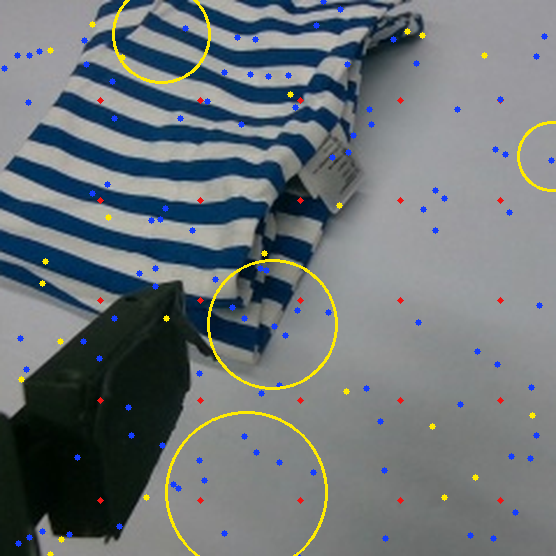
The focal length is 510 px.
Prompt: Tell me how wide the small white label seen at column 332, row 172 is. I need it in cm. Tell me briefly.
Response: roughly 2 centimetres

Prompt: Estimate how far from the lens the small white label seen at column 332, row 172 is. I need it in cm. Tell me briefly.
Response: About 20 centimetres from the camera.

